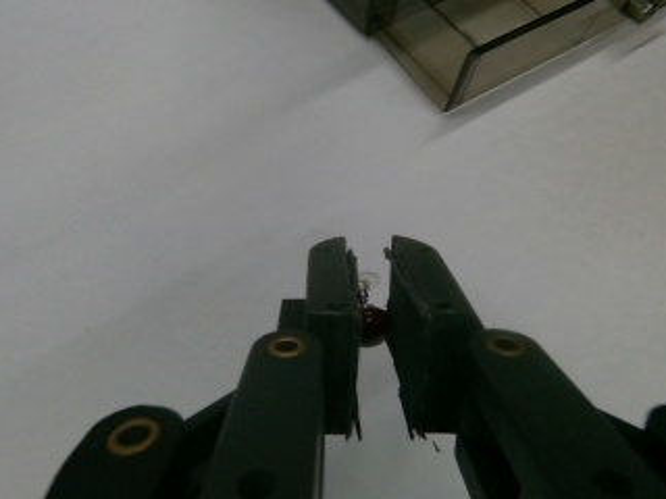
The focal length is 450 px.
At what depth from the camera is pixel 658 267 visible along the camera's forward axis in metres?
0.165

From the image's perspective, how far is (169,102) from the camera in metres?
0.184

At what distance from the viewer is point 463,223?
168mm

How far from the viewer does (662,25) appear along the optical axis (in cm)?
22.4

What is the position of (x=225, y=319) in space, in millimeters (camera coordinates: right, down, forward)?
(-35, 23, 147)

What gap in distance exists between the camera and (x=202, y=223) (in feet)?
0.529

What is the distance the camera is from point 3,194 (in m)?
0.161

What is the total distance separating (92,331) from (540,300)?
0.149m

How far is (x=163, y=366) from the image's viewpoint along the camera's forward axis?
0.455 ft

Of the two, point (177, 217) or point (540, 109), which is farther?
point (540, 109)

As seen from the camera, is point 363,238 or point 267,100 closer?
point 363,238

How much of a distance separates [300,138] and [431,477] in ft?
0.420

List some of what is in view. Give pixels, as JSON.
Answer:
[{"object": "small bulb", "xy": [365, 304]}]

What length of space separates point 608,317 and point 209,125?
6.42 inches

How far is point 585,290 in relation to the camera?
159 mm

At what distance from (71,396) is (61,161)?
3.52 inches

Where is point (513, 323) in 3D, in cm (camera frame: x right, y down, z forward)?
(6.0, 2.5, 15.2)

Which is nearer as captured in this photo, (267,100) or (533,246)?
(533,246)
